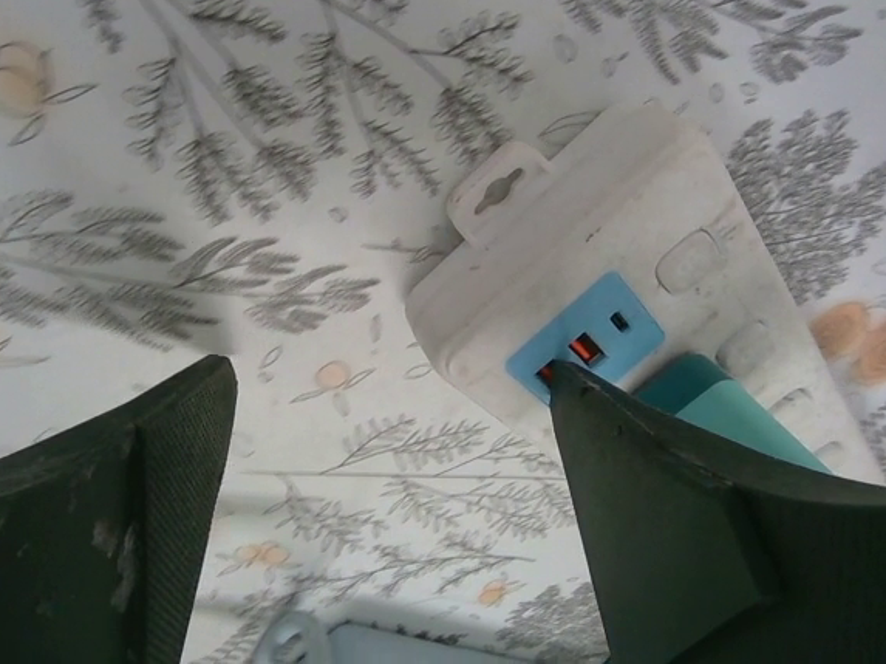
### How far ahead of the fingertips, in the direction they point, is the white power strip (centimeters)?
1.8 centimeters

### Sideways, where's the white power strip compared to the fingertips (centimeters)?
right by 5.3 centimeters

